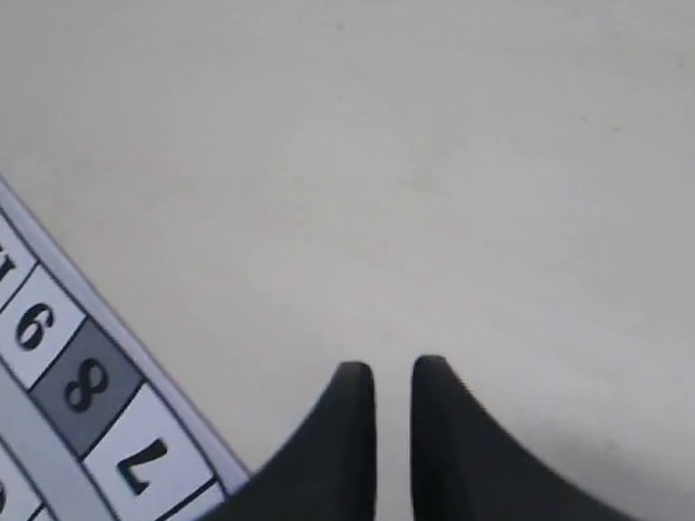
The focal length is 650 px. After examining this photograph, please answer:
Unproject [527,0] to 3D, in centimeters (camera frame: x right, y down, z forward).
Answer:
(7.4, -10.7, 26.5)

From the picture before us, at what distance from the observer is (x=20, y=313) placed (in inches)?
12.47

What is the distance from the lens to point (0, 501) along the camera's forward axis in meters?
0.289

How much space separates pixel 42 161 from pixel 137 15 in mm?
92

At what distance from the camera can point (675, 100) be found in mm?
229

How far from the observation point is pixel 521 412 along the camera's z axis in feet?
0.712

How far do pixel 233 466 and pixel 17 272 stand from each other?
15.7cm

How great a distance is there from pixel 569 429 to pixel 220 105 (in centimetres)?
20.9

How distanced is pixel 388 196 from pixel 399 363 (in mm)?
68

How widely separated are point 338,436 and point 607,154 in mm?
184

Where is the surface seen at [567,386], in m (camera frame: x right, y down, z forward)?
(0.073, 0.042, 0.214)

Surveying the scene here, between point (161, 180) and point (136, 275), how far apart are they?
1.82 inches

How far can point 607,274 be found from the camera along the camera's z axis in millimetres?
220

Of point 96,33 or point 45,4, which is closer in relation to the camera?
point 96,33

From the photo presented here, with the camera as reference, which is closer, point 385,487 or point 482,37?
point 385,487

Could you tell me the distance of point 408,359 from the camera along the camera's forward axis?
23.7cm

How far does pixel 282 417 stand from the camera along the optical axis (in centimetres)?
24.9

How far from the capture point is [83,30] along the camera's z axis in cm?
36.2

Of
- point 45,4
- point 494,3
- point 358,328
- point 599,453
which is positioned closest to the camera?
point 599,453

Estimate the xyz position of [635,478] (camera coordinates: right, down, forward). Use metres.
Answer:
(0.088, 0.067, 0.199)

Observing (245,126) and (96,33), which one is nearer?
(245,126)

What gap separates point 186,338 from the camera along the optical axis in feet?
0.907

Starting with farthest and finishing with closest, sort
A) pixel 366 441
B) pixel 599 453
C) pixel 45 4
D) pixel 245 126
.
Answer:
pixel 45 4, pixel 245 126, pixel 599 453, pixel 366 441
